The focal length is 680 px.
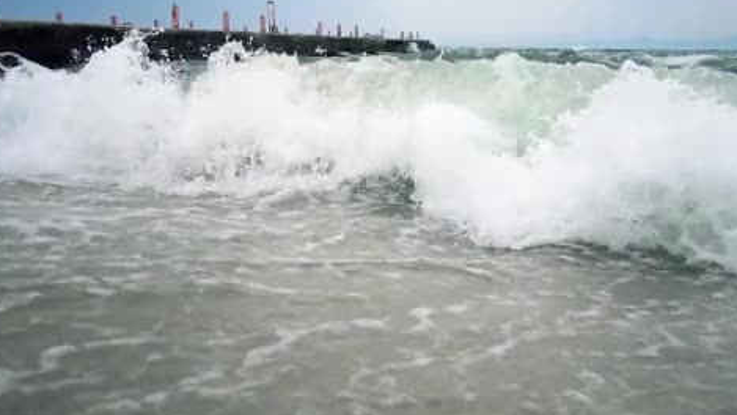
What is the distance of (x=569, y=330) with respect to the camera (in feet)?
10.5

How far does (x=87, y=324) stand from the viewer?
299 centimetres

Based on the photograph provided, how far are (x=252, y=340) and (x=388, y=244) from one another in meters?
1.83

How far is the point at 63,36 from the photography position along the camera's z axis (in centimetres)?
2259

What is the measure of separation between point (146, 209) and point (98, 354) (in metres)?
2.82

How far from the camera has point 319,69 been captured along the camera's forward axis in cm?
932

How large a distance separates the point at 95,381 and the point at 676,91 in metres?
4.84

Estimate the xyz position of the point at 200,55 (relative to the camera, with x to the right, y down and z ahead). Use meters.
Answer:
(-7.40, -6.67, 30.02)

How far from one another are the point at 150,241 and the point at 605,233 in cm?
308

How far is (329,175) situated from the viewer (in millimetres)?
6925

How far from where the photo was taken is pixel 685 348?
121 inches

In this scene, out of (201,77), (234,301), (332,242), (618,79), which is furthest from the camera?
(201,77)

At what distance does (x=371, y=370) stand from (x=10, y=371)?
52.5 inches

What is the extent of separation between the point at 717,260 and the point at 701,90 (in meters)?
2.17

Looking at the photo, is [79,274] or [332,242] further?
[332,242]

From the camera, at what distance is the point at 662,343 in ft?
10.2

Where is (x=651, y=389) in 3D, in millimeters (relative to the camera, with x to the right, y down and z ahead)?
(1091, 700, 2655)

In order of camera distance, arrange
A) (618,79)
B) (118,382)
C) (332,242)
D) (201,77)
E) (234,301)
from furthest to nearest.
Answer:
(201,77) > (618,79) > (332,242) > (234,301) > (118,382)

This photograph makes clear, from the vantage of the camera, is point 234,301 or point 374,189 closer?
point 234,301

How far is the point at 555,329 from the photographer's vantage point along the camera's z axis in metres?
3.22

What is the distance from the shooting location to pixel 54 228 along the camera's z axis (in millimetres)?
4561

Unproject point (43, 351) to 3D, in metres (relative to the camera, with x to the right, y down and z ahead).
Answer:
(-1.28, 0.56, 2.69)

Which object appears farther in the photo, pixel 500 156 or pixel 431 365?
pixel 500 156
